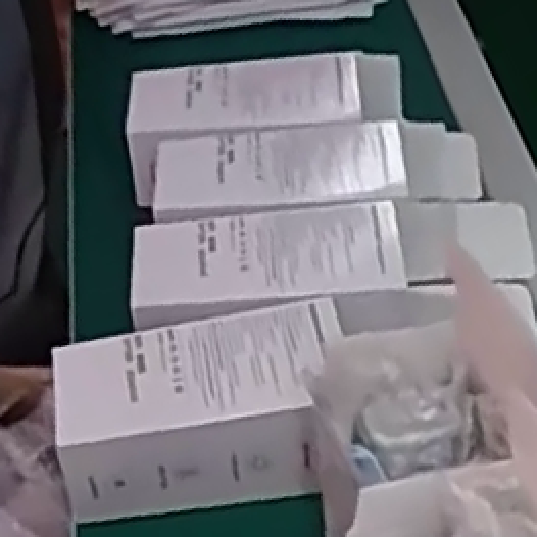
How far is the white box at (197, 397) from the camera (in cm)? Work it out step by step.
Edge pixels: (53, 381), (342, 336)
Real span: about 16.5 cm
Apparent span = sqrt((342 - 53)^2 + (381 - 336)^2) = 292 px
Focal length: about 1160 px
Depth = focal length * real span / apparent span = 1160 * 16.5 / 292 = 65.5 cm
